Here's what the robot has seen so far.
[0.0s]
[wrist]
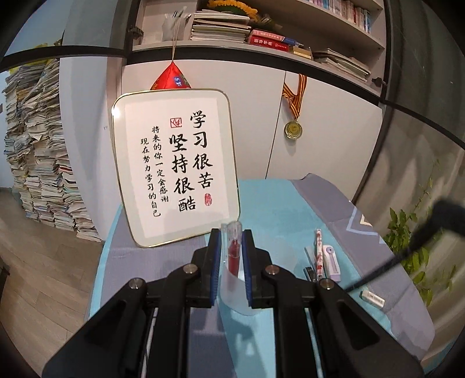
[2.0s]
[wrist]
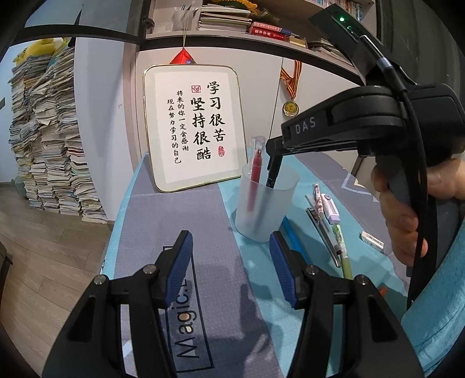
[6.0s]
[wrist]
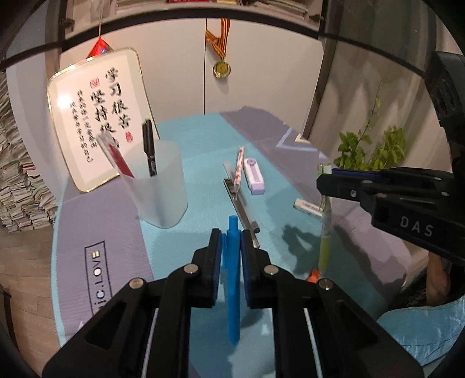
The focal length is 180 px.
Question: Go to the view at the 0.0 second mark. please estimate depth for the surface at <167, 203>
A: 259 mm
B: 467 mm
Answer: A

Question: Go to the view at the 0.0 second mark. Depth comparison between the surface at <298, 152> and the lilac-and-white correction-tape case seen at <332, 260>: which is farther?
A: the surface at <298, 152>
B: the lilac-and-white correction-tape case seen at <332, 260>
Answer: A

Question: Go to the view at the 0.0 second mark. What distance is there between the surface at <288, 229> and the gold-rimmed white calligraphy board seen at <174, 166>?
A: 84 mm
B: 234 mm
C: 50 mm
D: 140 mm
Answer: B

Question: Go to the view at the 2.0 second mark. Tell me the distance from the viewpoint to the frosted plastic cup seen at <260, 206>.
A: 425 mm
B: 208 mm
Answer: B

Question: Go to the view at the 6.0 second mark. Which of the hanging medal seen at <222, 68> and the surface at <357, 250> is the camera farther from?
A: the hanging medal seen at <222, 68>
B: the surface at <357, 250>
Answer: A

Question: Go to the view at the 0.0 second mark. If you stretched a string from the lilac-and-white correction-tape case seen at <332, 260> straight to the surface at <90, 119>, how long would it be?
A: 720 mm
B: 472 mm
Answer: A

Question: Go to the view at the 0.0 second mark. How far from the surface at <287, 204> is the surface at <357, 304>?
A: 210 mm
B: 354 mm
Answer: B

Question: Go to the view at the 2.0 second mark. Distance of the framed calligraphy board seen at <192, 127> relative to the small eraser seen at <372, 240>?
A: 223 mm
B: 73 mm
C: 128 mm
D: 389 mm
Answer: D

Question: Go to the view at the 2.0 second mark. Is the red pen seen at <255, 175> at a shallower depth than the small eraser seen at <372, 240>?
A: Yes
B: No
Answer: A

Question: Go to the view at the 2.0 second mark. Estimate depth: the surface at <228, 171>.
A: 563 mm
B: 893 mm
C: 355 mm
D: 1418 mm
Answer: C

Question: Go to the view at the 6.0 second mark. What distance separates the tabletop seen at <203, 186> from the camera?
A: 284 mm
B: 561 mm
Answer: A

